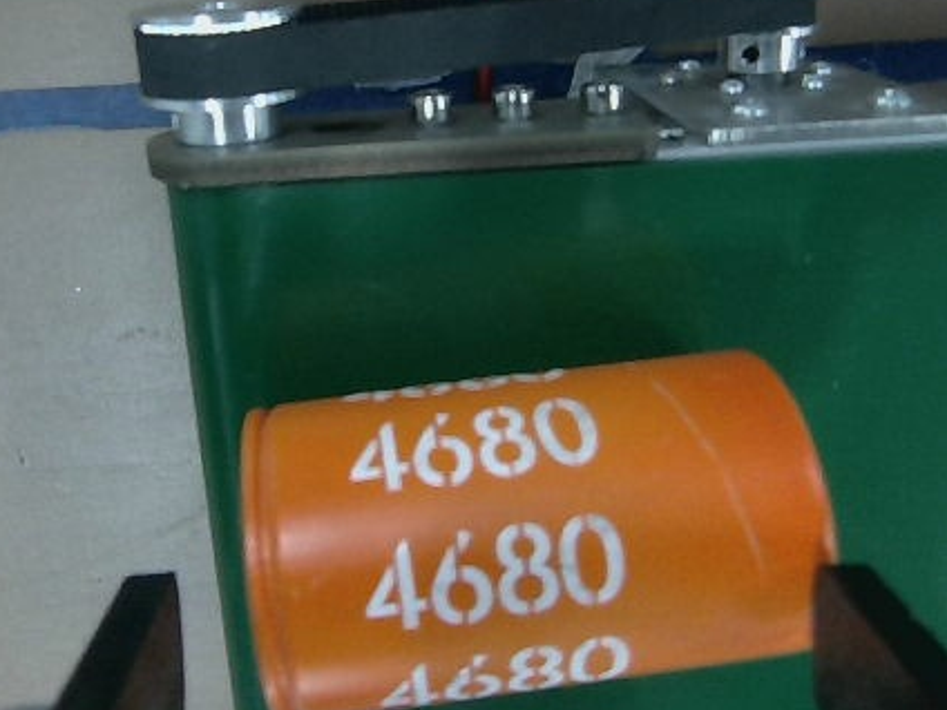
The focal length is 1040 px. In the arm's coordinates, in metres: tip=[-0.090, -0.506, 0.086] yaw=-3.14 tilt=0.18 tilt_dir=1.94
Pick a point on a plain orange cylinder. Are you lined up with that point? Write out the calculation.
Plain orange cylinder: pixel (563, 528)
Going straight down, the gripper lands at: (488, 591)
Gap right in the image: about 0.009 m
Gap up in the image: about 0.020 m
Image right, in the arm's axes = (cos(yaw), sin(yaw)) = (cos(-3.14), sin(-3.14)) = (-1.000, -0.002)
Image up, in the arm's axes = (-sin(yaw), cos(yaw)) = (0.002, -1.000)
Move = gap right * image right + gap up * image up = 0.009 * (-1.000, -0.002) + 0.020 * (0.002, -1.000) = (-0.009, -0.020) m
New position = tip + move = (-0.090, -0.506) + (-0.009, -0.020) = (-0.099, -0.526) m
Distance to move = sqrt((-0.009)^2 + (-0.020)^2) = 0.022 m
Lined up (within 0.02 m)? 0.022 >= 0.02, so no
